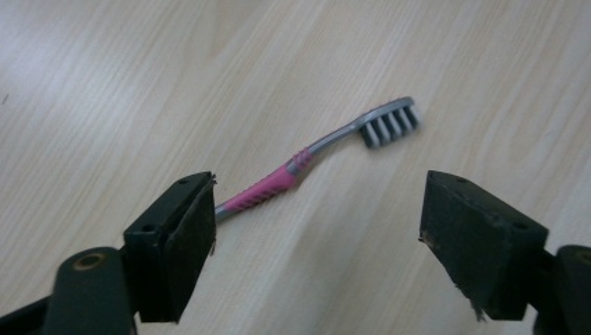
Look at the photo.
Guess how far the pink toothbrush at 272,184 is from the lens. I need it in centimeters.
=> 15.4 centimeters
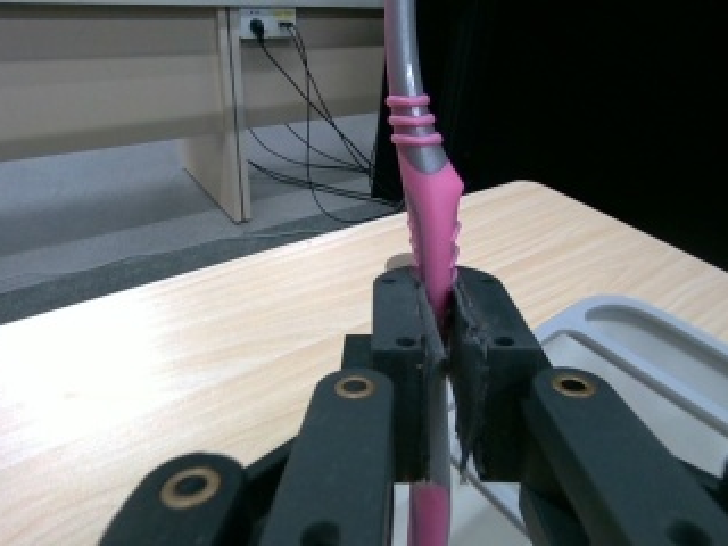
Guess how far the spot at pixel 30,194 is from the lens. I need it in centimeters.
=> 180.5 centimeters
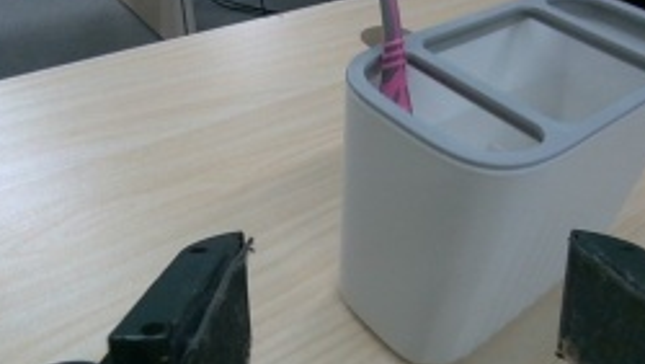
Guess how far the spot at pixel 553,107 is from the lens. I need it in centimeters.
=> 26.2 centimeters
